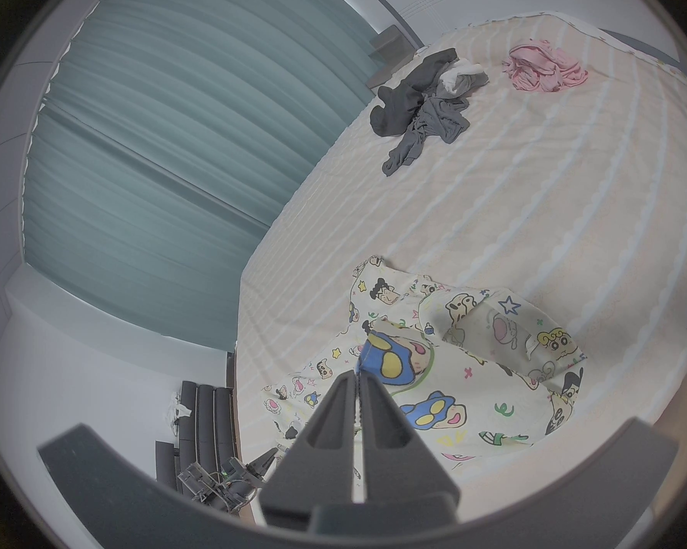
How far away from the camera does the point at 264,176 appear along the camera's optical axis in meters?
1.254

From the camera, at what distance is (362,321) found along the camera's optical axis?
0.362 m

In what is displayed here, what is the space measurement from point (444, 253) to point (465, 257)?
0.037 metres

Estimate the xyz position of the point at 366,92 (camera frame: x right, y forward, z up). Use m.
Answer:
(0.154, 1.129, 1.345)

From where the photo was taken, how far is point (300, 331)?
535 millimetres

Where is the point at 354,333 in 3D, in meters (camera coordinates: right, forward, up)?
(0.021, 0.366, -0.112)

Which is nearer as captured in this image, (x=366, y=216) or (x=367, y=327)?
(x=367, y=327)

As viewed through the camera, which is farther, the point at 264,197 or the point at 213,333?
the point at 213,333

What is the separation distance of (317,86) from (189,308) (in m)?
2.149

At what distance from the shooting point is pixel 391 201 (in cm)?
45.7

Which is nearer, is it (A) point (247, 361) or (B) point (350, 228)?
(B) point (350, 228)

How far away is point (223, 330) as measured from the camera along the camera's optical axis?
6.478 ft

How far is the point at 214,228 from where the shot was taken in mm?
1336

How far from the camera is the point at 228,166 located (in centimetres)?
112.4

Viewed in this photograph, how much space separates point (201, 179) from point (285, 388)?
1.398m

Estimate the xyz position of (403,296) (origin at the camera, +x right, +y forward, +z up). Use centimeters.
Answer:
(9.8, 31.5, -3.7)

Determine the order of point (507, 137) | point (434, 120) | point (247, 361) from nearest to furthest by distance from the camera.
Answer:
point (507, 137)
point (434, 120)
point (247, 361)

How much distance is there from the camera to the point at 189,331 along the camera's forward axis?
1764mm

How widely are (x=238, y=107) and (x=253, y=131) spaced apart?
0.635ft

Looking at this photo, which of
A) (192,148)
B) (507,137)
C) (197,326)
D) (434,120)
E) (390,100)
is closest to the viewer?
(507,137)

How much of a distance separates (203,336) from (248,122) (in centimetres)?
208.9

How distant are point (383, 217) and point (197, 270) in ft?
5.559

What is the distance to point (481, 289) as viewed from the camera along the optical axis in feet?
0.785
